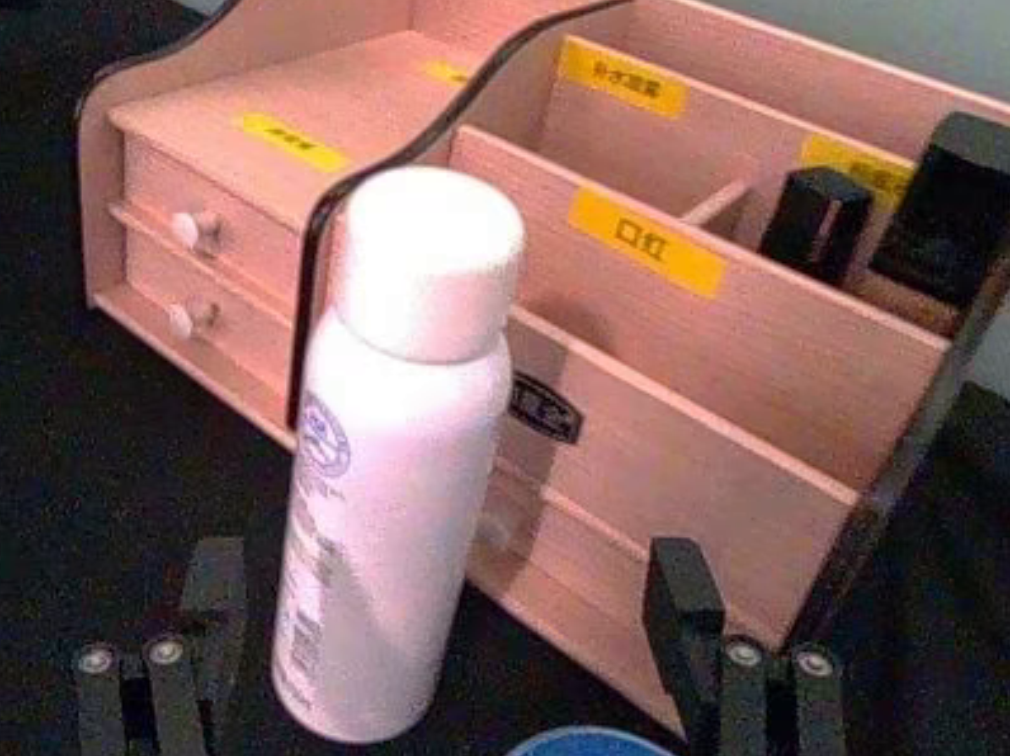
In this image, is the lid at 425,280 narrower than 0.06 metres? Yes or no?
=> yes
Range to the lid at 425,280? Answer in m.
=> approximately 0.185 metres
